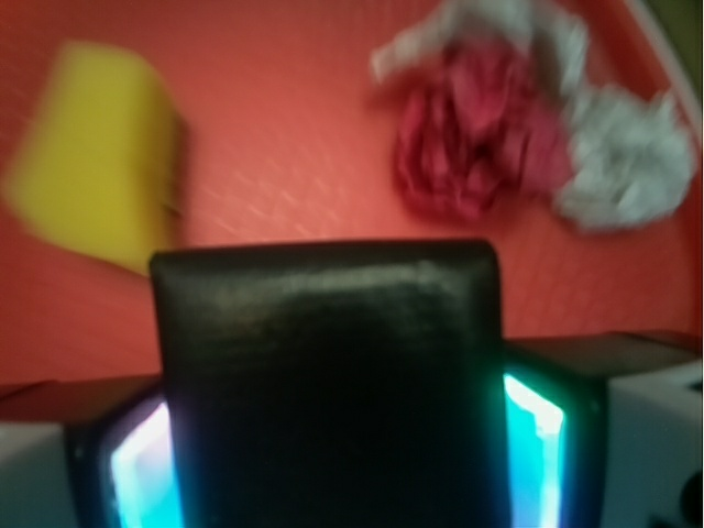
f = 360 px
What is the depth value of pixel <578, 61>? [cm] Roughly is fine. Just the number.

11

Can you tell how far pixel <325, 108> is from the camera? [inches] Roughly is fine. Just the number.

5

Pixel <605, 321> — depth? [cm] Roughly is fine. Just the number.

12

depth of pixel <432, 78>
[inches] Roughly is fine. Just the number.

5

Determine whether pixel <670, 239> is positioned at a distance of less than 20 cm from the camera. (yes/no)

Yes

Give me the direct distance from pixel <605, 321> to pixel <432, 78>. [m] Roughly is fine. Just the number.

0.11

